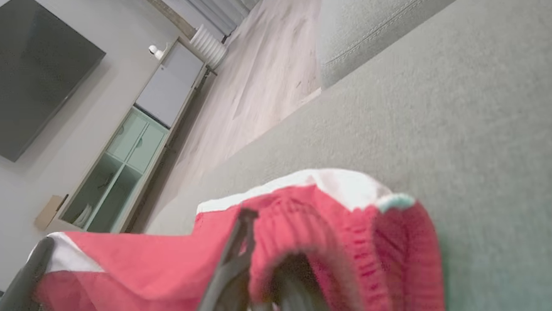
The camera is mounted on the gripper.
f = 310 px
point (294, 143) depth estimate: 0.32 m
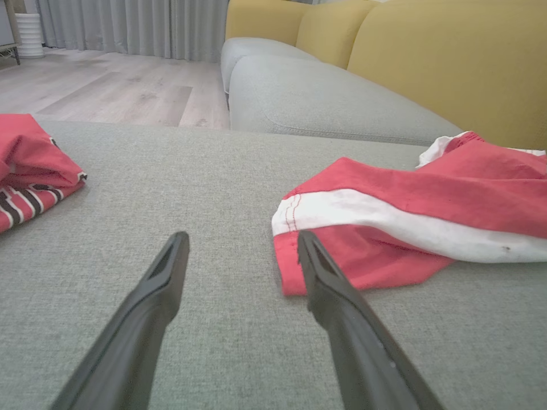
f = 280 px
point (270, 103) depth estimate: 0.70 m
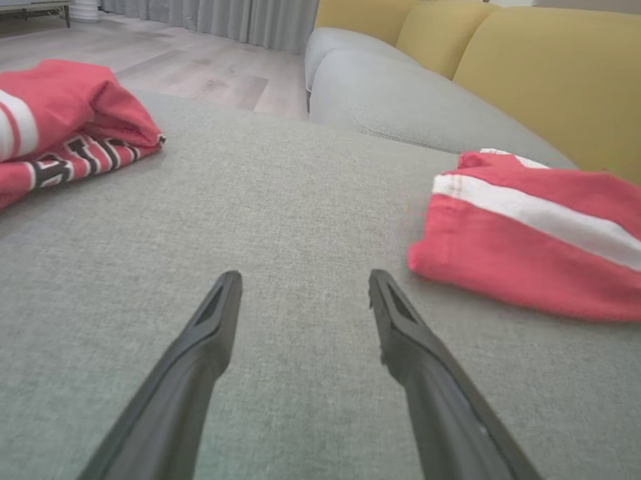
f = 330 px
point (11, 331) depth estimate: 0.13 m
